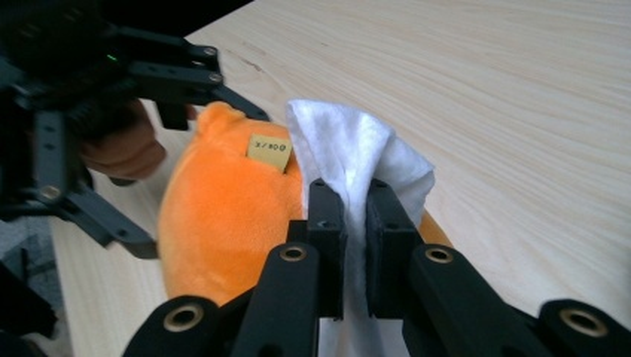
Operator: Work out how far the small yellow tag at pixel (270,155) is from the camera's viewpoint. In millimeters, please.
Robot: approx. 133 millimeters
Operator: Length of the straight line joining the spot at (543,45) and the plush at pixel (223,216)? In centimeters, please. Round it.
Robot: approx. 35 centimeters
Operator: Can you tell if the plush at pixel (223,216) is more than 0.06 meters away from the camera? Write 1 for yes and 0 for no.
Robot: 1
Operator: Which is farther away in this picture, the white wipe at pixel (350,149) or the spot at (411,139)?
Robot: the spot at (411,139)
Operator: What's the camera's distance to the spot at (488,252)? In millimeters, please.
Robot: approx. 193 millimeters
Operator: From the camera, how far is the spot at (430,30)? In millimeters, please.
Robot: approx. 366 millimeters
